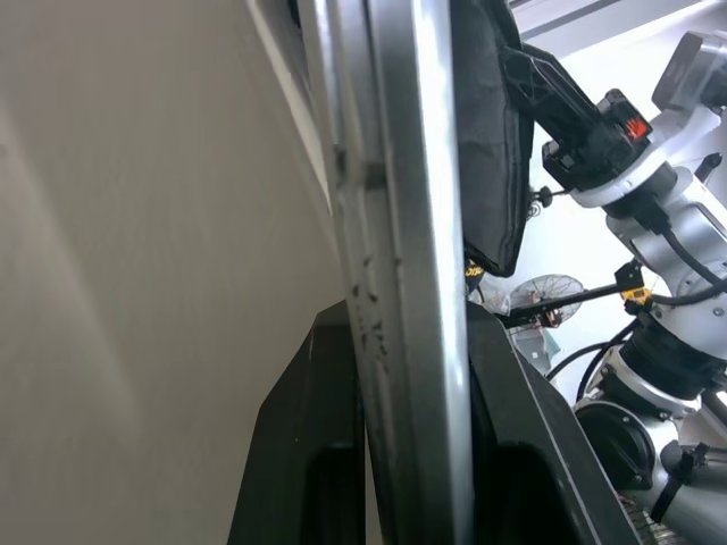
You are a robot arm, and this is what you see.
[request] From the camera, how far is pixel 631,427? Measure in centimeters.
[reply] 31.6
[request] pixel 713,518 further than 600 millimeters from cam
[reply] no
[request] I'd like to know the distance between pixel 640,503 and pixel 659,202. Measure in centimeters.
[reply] 22.0
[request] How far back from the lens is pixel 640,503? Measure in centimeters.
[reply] 32.2
